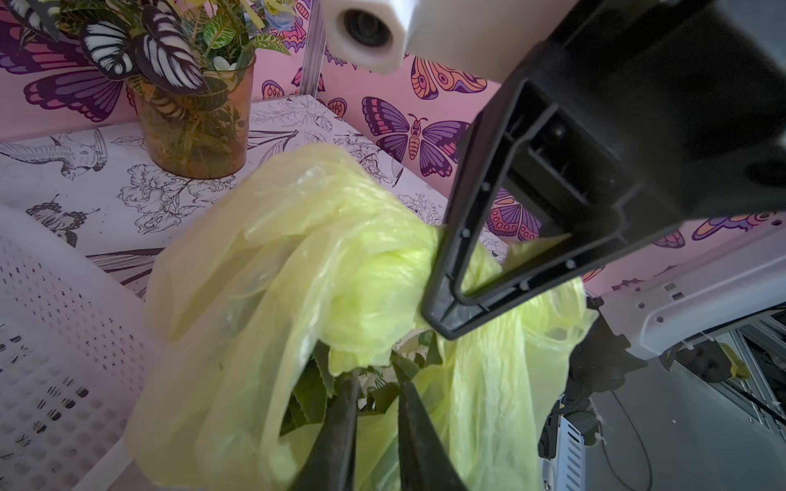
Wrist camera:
Please estimate how far the plastic bag seen at (304, 261) lies ahead of the gripper tips along its pointing axis. Measure in m. No need to be exact. Reply in plain English.
=> The fingertips would draw even with the plastic bag seen at (304, 261) after a forward move of 0.01m.
Is the white basket seen at (80, 352) left or right of the robot hand? Reply in plain English.
=> The white basket seen at (80, 352) lies to the gripper's left.
Please report the up or down distance, in the wrist camera image, between the gripper's pointing line and the potted plant seen at (181, 55). Measure in m. No need to be exact. Reply in plain English.
=> In the gripper frame, the vertical correction needed to align with the potted plant seen at (181, 55) is 0.11m up.
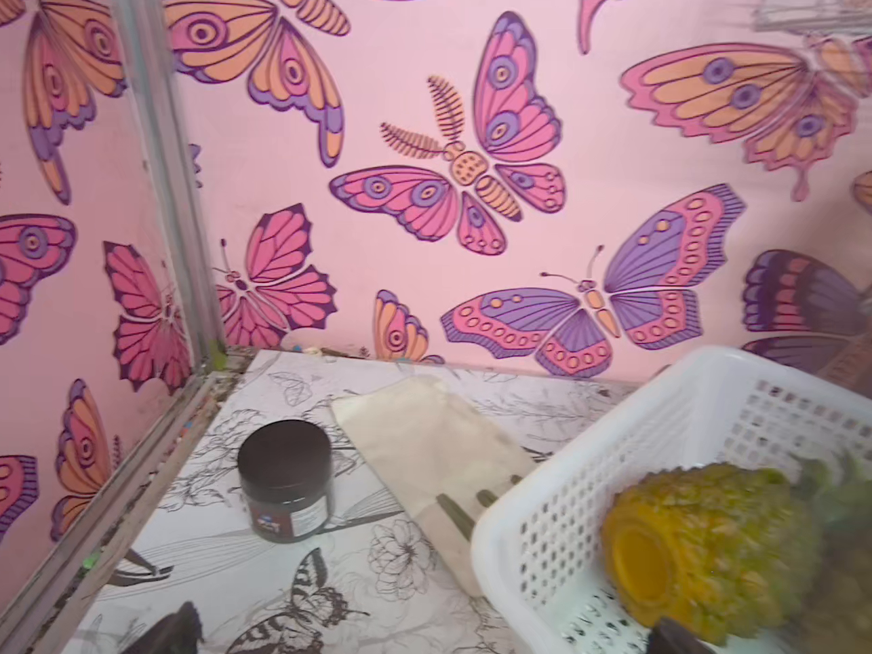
Please estimate how far the white basket seen at (734, 407) lies ahead of the gripper tips along its pointing axis. Measure in m. No need to be exact. Reply in plain English.
=> The fingertips would draw even with the white basket seen at (734, 407) after a forward move of 0.30m.
Is the white basket seen at (734, 407) left or right of the robot hand? Reply in plain English.
=> The white basket seen at (734, 407) lies to the gripper's right.
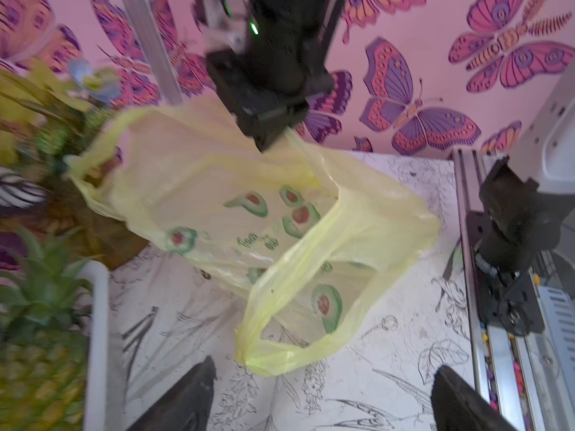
Please estimate how far the pineapple seen at (21, 400) lies ahead of the gripper tips along its pointing axis. Measure in m. No need to be exact. Reply in plain English.
=> The fingertips would draw even with the pineapple seen at (21, 400) after a forward move of 0.06m.
Is the pineapple seen at (21, 400) left or right of the robot hand? Reply in plain English.
=> The pineapple seen at (21, 400) lies to the gripper's left.
